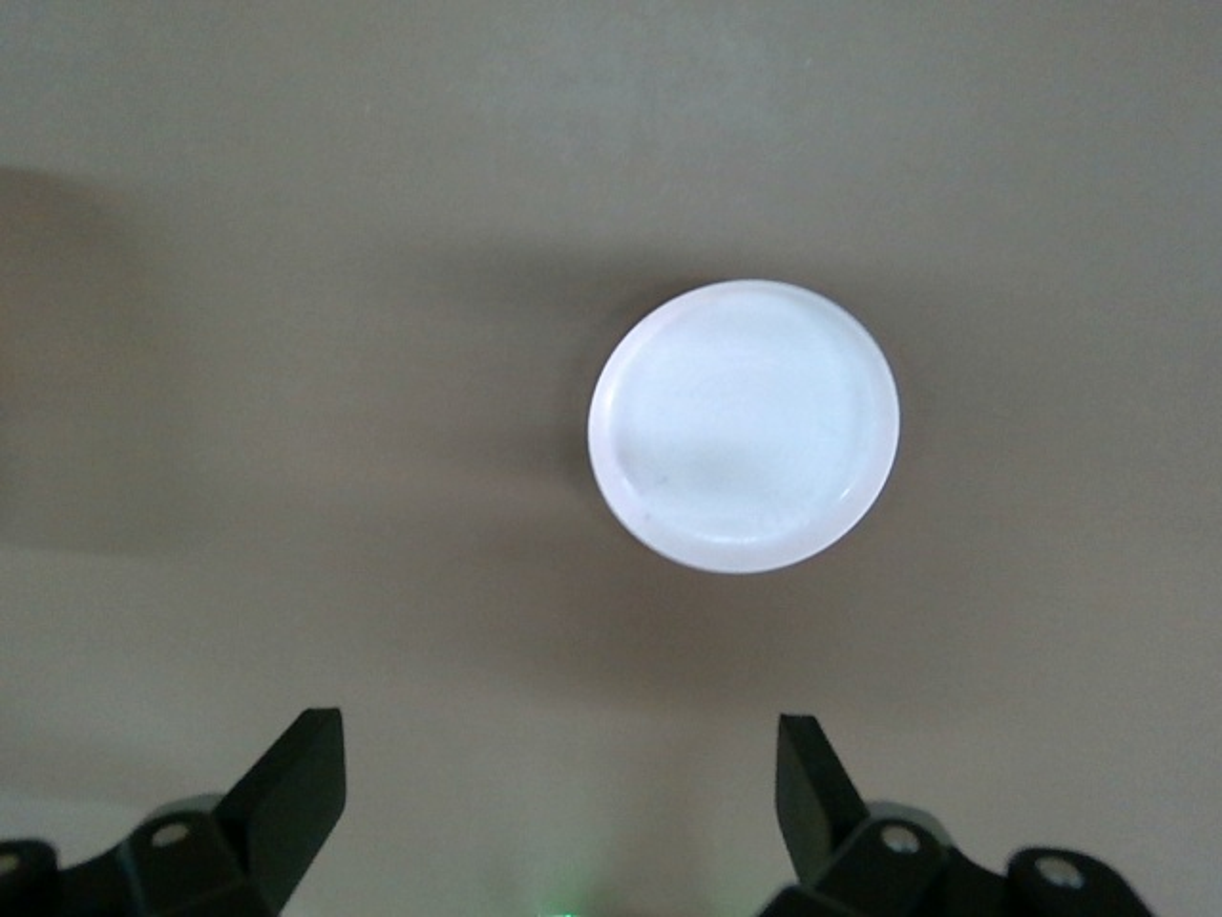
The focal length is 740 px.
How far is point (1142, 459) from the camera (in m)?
0.45
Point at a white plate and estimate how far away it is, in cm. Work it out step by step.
Location: (745, 411)
Edges: (589, 426), (898, 426)
Size in the image = 898 - 589 = 309 px
True size ≈ 18.5 cm
Depth = focal length * true size / size in the image = 740 * 18.5 / 309 = 44.3 cm
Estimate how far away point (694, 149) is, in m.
0.41
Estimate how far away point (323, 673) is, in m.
0.55
